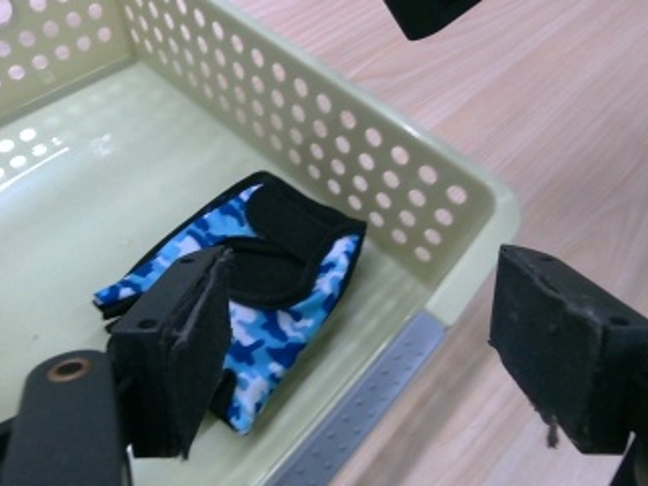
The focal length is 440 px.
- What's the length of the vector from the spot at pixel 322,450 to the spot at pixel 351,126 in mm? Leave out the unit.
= 142
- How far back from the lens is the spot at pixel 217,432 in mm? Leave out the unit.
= 192
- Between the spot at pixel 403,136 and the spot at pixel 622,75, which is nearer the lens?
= spot at pixel 403,136
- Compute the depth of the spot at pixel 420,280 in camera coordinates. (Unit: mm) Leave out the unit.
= 234
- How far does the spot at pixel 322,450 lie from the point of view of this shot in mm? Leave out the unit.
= 118
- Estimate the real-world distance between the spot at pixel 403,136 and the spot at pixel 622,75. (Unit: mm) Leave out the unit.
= 279
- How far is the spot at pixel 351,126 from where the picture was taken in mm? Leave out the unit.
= 206
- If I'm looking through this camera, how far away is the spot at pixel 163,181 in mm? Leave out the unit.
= 261
